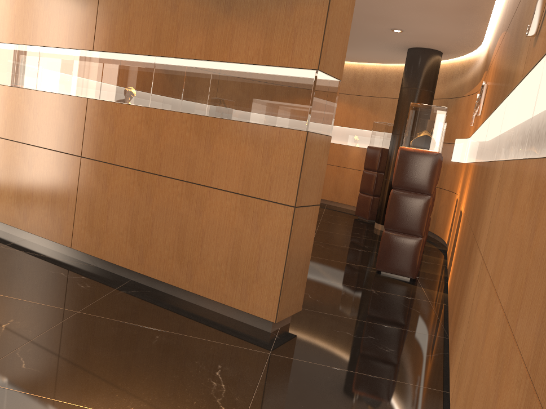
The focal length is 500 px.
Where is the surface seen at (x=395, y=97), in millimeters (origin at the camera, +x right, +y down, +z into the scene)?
(2635, -2296, 10710)

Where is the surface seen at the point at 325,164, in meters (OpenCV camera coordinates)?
(0.38, -0.30, 3.66)

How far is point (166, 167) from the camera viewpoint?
3.93 m

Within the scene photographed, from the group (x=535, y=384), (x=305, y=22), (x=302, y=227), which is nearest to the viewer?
(x=535, y=384)

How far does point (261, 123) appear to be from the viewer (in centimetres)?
349

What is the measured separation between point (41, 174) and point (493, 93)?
4.16 metres

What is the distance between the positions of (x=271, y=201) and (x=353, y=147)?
826 cm

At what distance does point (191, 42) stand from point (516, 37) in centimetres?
227

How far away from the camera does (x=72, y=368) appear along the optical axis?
2670mm

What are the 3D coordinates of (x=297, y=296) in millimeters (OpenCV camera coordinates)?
(182, 685, 3720)

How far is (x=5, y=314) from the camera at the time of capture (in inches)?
126

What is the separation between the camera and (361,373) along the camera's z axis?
316 centimetres

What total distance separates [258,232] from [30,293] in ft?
5.53

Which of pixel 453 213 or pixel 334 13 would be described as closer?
pixel 334 13

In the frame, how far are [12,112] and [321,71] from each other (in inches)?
128

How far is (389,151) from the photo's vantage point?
917cm

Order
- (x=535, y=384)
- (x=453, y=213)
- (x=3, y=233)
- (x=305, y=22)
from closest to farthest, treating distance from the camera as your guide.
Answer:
(x=535, y=384), (x=305, y=22), (x=3, y=233), (x=453, y=213)

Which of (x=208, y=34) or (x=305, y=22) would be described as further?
(x=208, y=34)

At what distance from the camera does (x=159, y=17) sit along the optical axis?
3905mm

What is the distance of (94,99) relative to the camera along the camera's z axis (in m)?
4.30

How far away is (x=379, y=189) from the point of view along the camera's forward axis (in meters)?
9.98

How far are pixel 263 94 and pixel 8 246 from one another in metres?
2.86

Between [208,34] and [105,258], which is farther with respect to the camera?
[105,258]
